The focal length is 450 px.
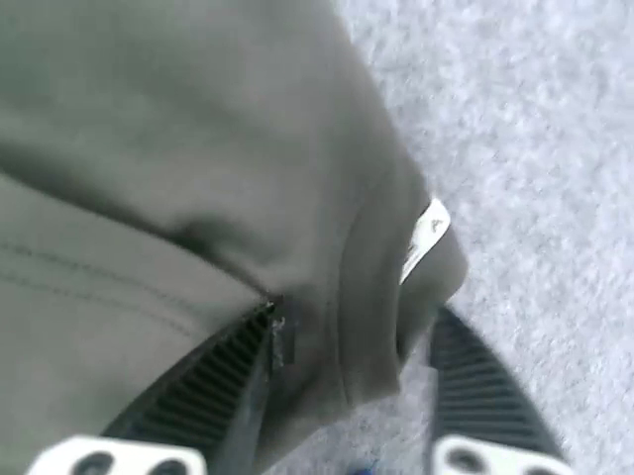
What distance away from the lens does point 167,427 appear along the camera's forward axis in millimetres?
81

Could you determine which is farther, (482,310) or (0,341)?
(482,310)

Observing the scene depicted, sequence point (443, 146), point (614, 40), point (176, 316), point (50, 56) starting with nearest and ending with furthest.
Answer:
point (50, 56), point (176, 316), point (443, 146), point (614, 40)

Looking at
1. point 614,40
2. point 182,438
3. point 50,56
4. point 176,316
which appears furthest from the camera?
point 614,40

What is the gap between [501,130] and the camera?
6.76 inches

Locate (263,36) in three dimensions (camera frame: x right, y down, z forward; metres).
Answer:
(-0.017, -0.054, 0.119)

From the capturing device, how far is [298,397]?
0.147 m

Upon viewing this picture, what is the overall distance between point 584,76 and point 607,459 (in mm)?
226

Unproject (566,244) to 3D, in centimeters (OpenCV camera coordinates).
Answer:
(10.8, 0.3, 20.3)

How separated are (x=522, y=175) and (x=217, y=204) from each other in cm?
12.5

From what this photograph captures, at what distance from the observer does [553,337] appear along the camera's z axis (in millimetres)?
215

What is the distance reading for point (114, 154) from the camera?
0.374ft

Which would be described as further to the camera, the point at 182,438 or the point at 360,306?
the point at 360,306

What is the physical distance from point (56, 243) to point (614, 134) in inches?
8.67

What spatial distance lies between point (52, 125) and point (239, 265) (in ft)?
0.193

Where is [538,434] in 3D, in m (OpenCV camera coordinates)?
(0.038, 0.035, 0.080)

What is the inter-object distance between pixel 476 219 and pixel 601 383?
14.2cm

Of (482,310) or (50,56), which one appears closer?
(50,56)

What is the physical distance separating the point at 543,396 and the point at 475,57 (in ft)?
0.546

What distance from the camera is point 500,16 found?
0.523 ft

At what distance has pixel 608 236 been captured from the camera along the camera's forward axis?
21.5 centimetres

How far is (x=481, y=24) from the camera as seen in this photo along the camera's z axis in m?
0.157

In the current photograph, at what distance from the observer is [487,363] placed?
0.330ft
